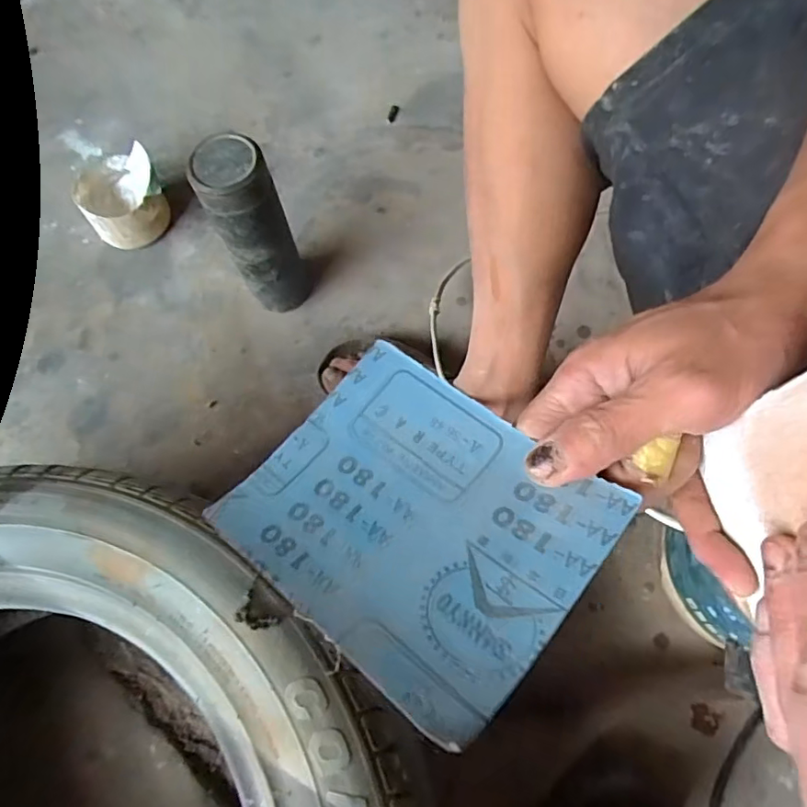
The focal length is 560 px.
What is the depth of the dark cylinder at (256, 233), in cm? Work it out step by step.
Edge pixels: (209, 135), (295, 309)
True span ≈ 20.4 cm
Span in the image = sqrt((295 - 209)^2 + (309 - 135)^2) = 194 px
Distance from the camera = focal length * true span / span in the image = 560 * 20.4 / 194 = 58.9 cm
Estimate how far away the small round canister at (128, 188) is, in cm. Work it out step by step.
Edge pixels: (101, 158), (144, 247)
True span ≈ 12.4 cm
Span in the image = sqrt((144 - 101)^2 + (247 - 158)^2) = 99 px
Distance from the camera = focal length * true span / span in the image = 560 * 12.4 / 99 = 70.1 cm
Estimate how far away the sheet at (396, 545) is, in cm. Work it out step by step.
Edge pixels: (319, 403), (556, 633)
True span ≈ 13.3 cm
Span in the image = sqrt((556 - 319)^2 + (633 - 403)^2) = 330 px
Distance from the camera = focal length * true span / span in the image = 560 * 13.3 / 330 = 22.6 cm
